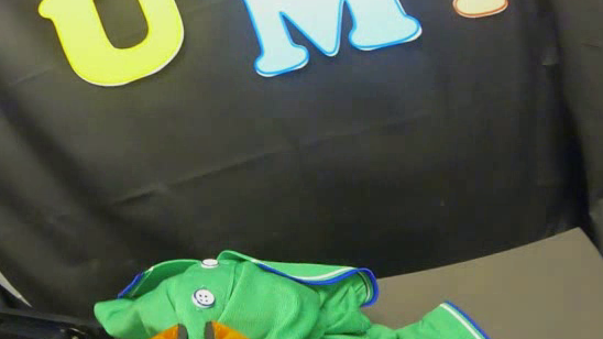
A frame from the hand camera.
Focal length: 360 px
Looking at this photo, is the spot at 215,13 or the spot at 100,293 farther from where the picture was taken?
the spot at 100,293
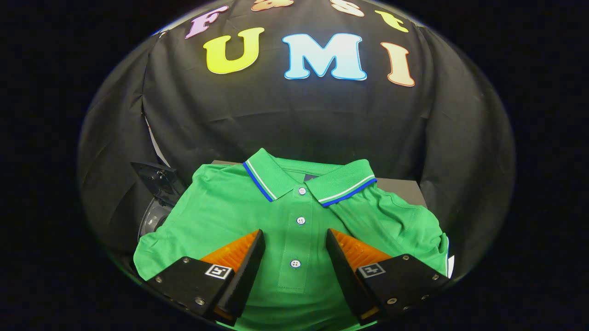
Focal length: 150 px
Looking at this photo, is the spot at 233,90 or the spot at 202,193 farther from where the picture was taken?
the spot at 233,90
